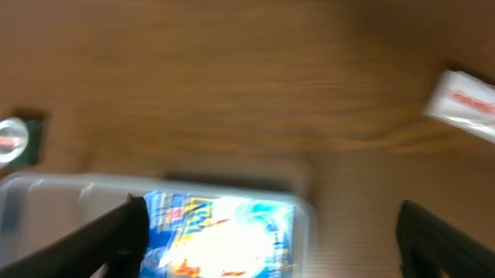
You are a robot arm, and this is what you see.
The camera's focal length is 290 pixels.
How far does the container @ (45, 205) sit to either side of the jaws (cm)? left 31.2 cm
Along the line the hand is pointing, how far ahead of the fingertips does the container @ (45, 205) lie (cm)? 23.2 cm
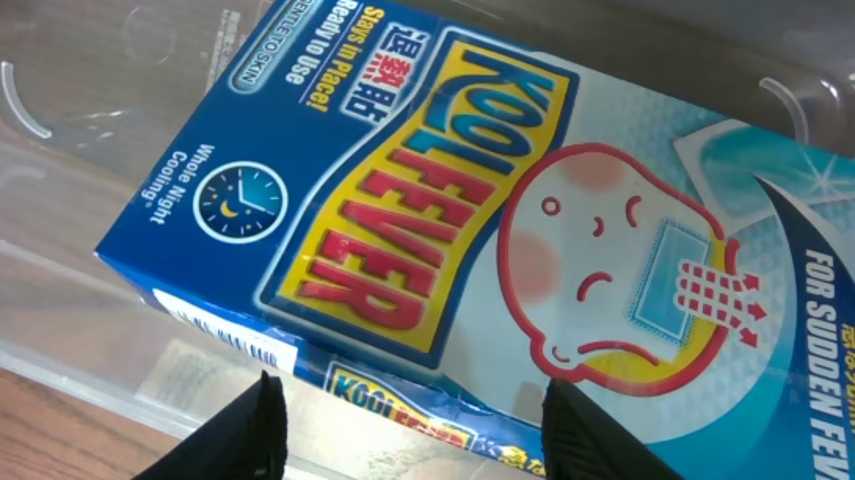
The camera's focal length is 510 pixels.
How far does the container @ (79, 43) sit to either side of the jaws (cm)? left 12.5 cm
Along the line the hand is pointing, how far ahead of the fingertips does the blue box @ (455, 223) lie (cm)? 4.6 cm
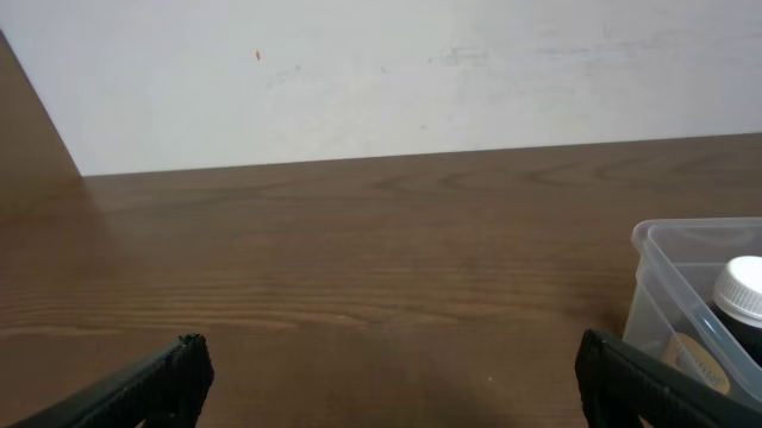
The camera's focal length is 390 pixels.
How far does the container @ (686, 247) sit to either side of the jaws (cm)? right 19.8 cm
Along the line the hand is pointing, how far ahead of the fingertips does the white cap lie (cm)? 7.4 cm
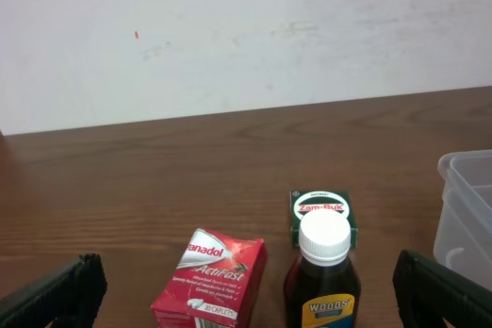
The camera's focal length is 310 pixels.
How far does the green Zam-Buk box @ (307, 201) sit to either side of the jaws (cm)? right 7.1 cm
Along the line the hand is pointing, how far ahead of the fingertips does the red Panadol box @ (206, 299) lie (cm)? 9.3 cm
